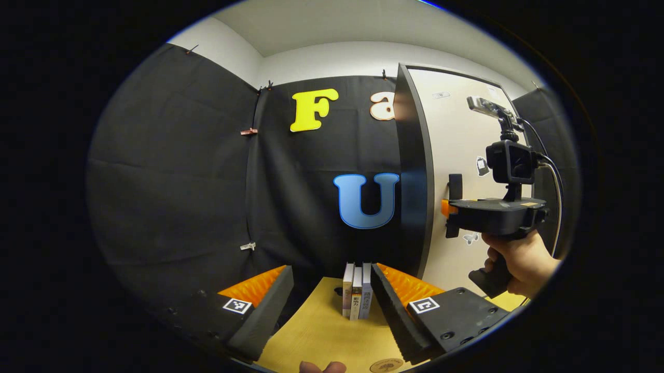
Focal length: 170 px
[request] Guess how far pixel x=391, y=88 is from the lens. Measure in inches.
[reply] Pixel x=391, y=88 sits about 30.2 in away.
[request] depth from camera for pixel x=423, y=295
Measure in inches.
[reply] Roughly 2.9 in from the viewpoint.
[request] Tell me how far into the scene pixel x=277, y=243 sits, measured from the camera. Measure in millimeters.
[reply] The depth is 844 mm.
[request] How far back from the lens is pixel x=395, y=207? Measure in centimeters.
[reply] Pixel x=395, y=207 sits about 74.5 cm away.
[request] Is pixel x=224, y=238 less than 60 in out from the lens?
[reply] Yep
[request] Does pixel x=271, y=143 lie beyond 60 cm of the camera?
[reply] Yep
